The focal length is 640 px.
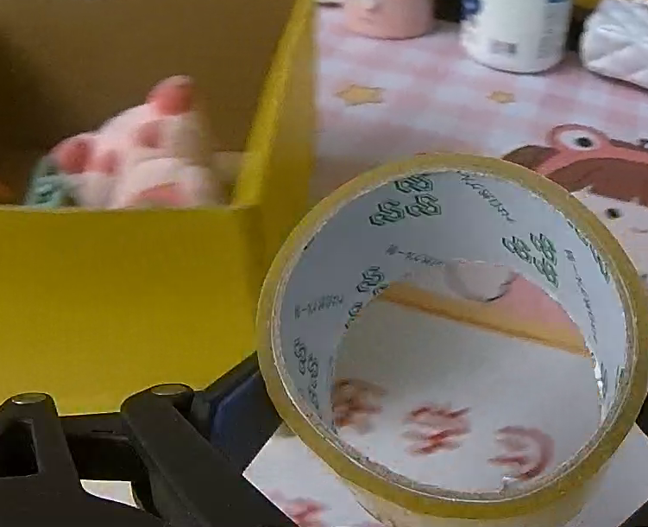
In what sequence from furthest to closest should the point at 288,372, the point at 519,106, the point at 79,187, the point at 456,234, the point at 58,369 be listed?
the point at 519,106 > the point at 79,187 > the point at 58,369 > the point at 456,234 > the point at 288,372

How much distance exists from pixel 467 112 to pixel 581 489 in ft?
1.266

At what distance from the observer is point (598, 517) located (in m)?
0.223

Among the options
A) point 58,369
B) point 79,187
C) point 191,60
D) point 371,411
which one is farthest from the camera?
point 191,60

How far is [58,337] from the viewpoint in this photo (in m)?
0.223

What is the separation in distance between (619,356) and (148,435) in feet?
0.284

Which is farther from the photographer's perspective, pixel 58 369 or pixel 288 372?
pixel 58 369

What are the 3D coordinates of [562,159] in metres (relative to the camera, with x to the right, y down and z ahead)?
(0.159, -0.069, 0.407)

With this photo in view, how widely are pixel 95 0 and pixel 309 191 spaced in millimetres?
175

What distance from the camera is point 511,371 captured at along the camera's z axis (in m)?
0.281

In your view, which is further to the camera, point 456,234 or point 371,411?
point 371,411

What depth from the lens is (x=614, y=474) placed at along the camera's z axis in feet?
0.774

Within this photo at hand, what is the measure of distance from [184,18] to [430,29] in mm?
287

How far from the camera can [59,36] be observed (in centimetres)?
36.3

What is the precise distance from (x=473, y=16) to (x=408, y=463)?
1.264 ft

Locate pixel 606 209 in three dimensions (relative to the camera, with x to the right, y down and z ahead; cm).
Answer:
(17.2, -3.2, 36.7)

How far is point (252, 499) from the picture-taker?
74 millimetres

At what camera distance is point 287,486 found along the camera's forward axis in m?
0.244

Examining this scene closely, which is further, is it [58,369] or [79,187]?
[79,187]

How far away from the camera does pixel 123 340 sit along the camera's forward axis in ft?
0.728

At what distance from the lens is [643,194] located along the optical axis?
0.376 metres

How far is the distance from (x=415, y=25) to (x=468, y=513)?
1.694ft

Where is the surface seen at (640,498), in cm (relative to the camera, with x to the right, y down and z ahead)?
(12.2, 9.9, 22.6)
